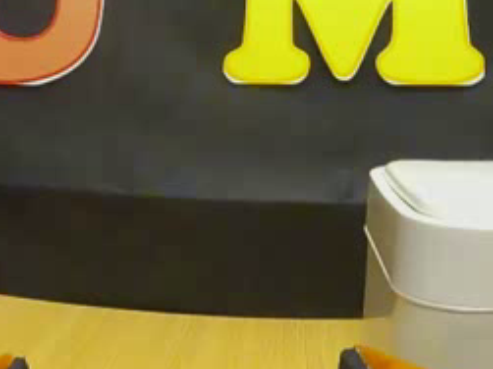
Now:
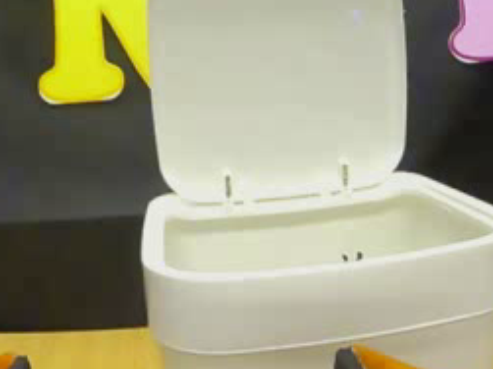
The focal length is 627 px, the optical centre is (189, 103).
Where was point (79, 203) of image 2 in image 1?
[253, 184]
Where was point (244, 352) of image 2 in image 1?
out of view
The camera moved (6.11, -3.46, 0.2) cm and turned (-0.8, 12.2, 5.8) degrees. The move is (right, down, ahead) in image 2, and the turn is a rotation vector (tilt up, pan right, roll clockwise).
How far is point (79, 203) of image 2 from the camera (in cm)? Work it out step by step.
Same point in image 1: (253, 184)
Lens distortion: too large to triangulate
Depth ≈ 74.9 cm
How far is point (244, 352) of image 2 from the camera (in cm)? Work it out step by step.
Same point in image 1: out of view, so can't triangulate
Depth ≈ 23.6 cm
